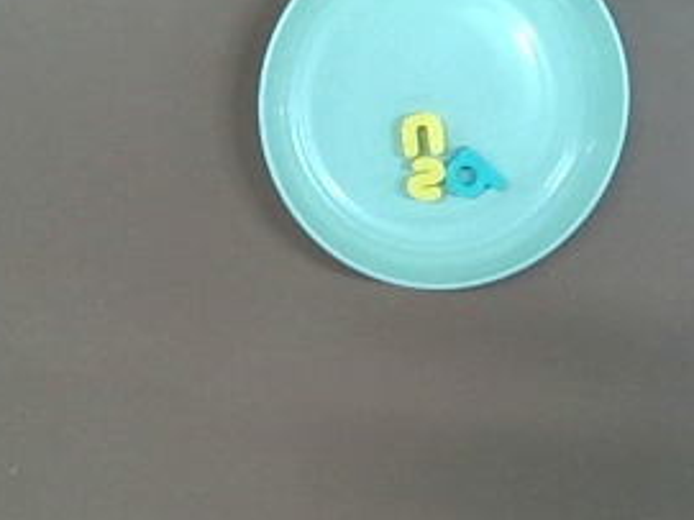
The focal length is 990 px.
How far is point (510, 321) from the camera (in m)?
0.58
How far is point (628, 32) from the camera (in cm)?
54.6
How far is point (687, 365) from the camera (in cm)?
58.5
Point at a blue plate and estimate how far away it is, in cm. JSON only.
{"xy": [459, 19], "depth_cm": 53.6}
